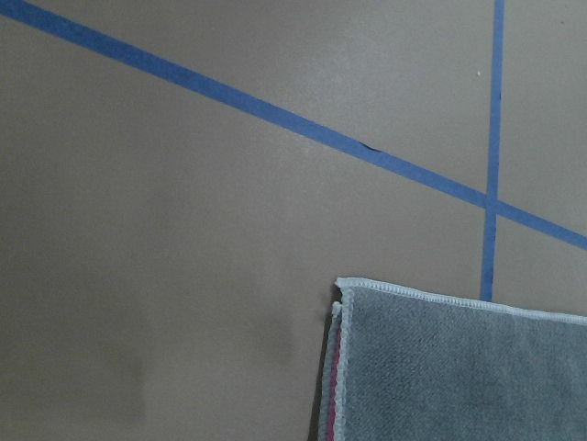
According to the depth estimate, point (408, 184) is 25.2 centimetres from the camera.
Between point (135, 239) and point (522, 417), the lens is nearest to point (135, 239).
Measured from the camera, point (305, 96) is 23.3 centimetres away.
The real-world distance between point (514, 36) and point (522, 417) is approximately 26.8 centimetres.
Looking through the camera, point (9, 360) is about 15.7 centimetres away.
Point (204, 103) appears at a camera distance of 20.7 centimetres.
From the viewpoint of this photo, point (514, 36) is 32.2 centimetres away.
